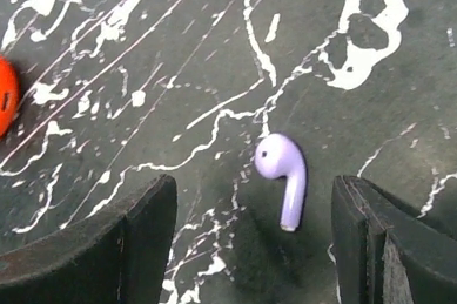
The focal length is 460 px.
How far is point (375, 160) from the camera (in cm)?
15.2
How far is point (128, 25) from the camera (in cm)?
20.1
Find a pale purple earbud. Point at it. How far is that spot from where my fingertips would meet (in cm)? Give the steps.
Where the fingertips would meet: pixel (252, 183), depth ≈ 14.9 cm
Pale purple earbud: pixel (279, 156), depth ≈ 16.2 cm
Forward = object depth - fingertip depth = 16.2 - 14.9 = 1.3 cm
Right of the fingertips ≈ 0.8 cm
Down from the fingertips ≈ -0.8 cm
Total distance = √(forward² + right² + down²) = √(1.3² + 0.8² + (-0.8)²) = 1.7 cm
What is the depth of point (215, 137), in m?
0.18
